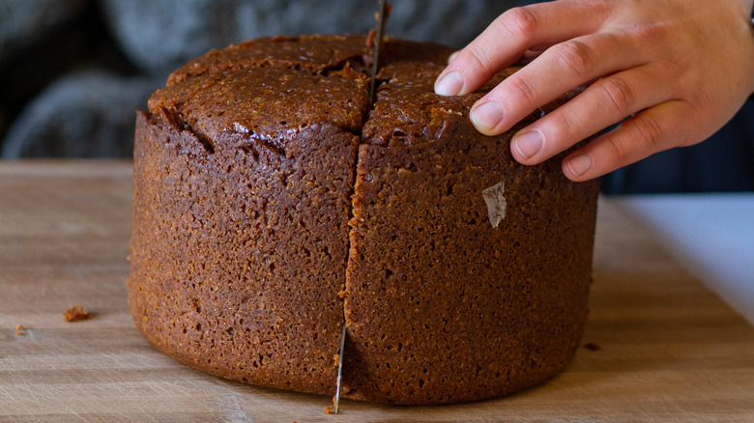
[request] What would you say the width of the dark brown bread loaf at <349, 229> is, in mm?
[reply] 202mm
